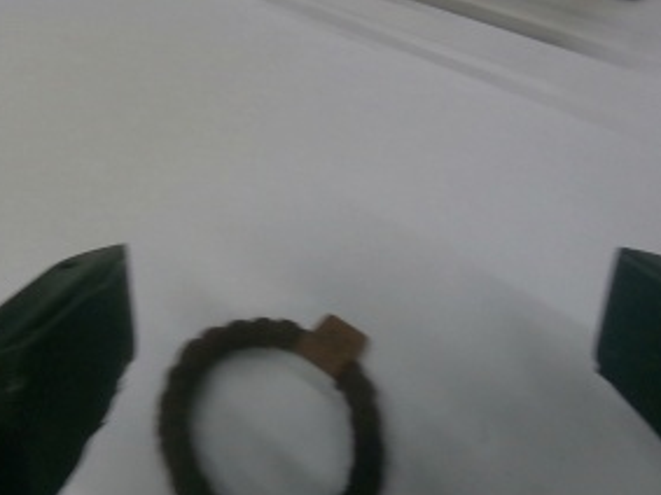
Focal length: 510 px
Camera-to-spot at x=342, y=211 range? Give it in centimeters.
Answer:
18 centimetres
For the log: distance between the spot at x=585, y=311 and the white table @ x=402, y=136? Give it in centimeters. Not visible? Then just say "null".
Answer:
9 centimetres
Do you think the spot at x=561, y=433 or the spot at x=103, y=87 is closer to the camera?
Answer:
The spot at x=561, y=433
